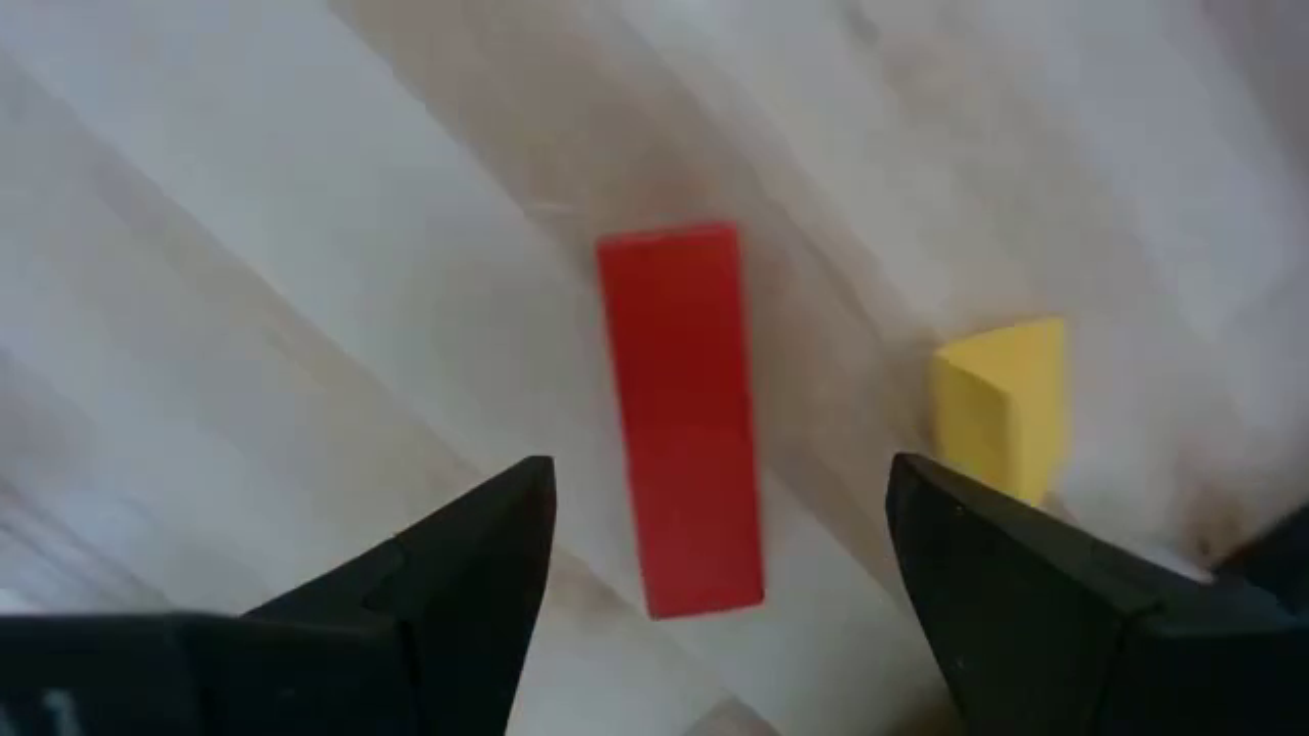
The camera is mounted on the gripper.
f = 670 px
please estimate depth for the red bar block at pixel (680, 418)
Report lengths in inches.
4.9 inches
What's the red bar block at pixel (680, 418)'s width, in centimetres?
2.5 centimetres
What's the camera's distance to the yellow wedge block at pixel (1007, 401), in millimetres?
126 millimetres
